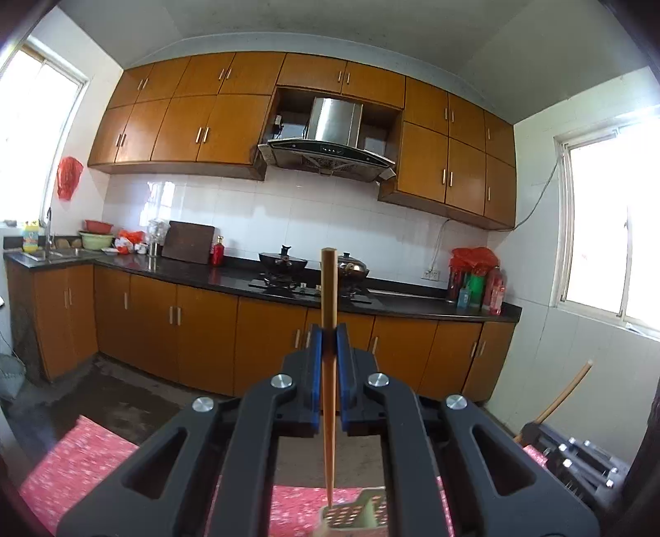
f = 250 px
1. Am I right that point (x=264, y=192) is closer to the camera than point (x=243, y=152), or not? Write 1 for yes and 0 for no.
0
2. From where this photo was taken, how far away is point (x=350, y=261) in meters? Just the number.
1.58
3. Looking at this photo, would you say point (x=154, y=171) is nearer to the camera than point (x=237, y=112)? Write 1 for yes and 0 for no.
0
